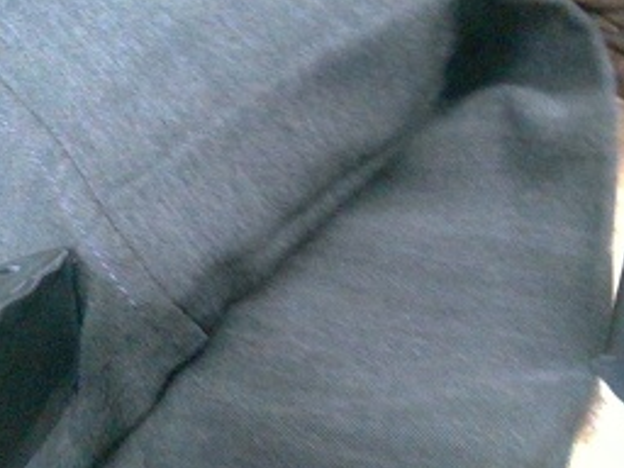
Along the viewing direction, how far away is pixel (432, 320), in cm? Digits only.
9.9
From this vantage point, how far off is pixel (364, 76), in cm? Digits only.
10.8
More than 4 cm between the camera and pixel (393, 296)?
yes
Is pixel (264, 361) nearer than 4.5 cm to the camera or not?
no
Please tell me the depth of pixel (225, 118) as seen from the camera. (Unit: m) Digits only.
0.117
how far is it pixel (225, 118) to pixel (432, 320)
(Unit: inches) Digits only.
2.4
